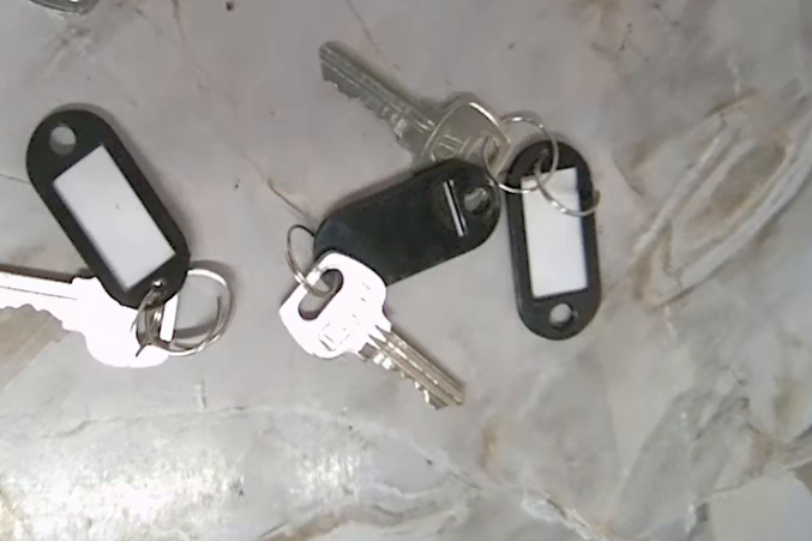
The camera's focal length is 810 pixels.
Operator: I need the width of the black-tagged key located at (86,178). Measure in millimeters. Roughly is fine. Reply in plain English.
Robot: Somewhere near 22 mm.
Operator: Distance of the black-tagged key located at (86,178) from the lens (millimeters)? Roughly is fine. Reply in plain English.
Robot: 187 mm, roughly.
